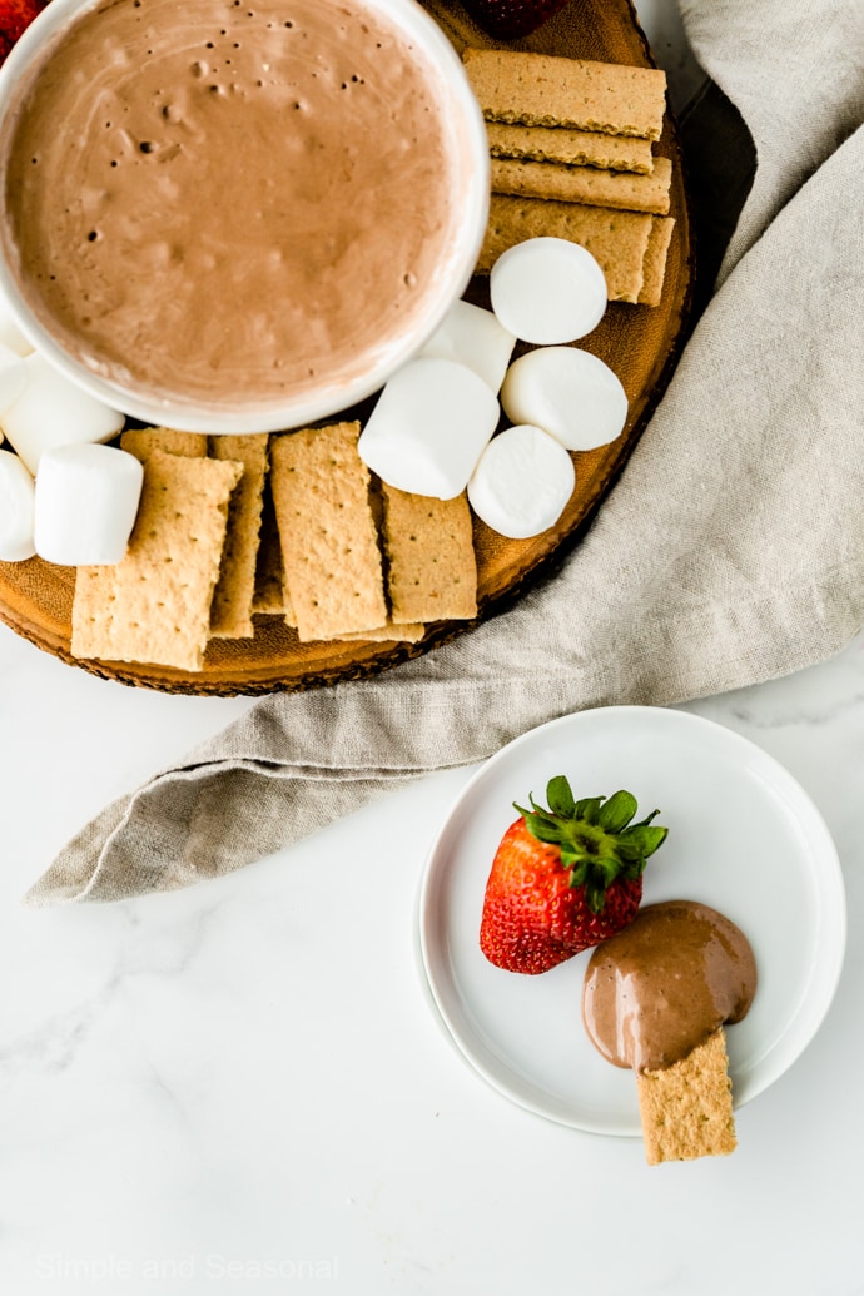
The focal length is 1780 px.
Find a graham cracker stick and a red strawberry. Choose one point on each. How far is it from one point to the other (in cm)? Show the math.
Graham cracker stick: at (159, 569), depth ≈ 50.1 cm
Red strawberry: at (564, 878), depth ≈ 51.5 cm
Difference across the image ≈ 14.5 cm
Depth difference = 51.5 - 50.1 = 1.4 cm
Total distance = sqrt(difference across the image^2 + depth difference^2) = sqrt(14.5^2 + 1.4^2) = 14.6 cm
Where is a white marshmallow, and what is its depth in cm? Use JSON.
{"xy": [428, 428], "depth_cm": 48.9}
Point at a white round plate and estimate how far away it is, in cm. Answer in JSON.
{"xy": [700, 858], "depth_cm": 55.0}
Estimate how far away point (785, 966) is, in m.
0.55
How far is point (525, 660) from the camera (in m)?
0.55
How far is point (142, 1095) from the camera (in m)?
0.58
